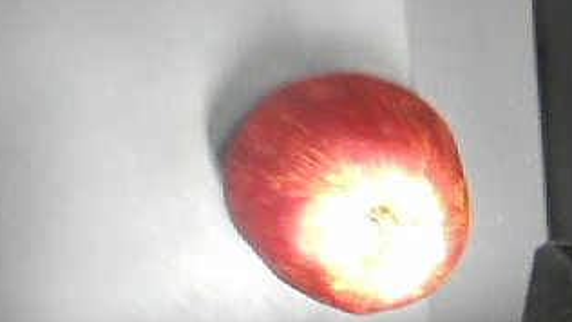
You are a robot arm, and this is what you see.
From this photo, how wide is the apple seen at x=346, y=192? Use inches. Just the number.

2.6

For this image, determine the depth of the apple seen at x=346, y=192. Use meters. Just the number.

0.239

